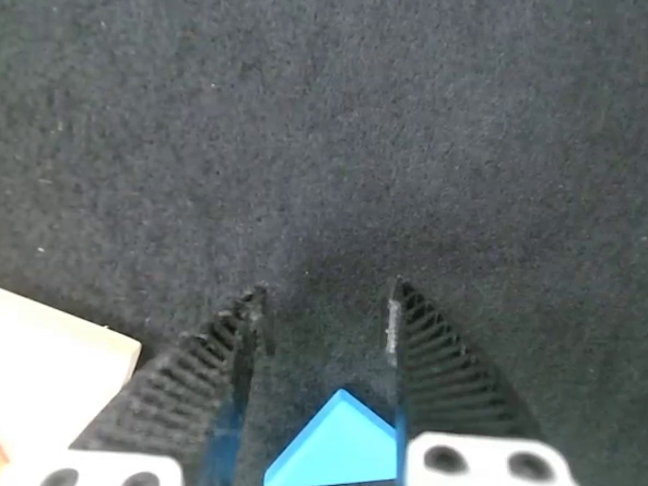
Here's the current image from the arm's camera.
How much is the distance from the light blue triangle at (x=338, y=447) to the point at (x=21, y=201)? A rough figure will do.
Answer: 0.11 metres
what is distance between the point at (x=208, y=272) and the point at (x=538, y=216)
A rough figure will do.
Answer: 0.09 metres
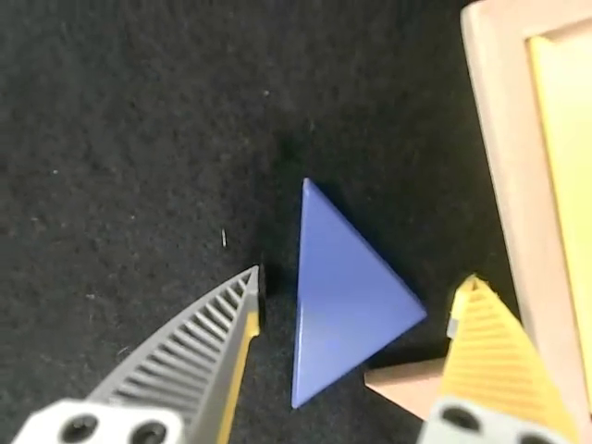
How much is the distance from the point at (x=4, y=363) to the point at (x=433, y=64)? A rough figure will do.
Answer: 0.17 metres
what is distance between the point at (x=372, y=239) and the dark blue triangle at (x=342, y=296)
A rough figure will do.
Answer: 0.02 metres
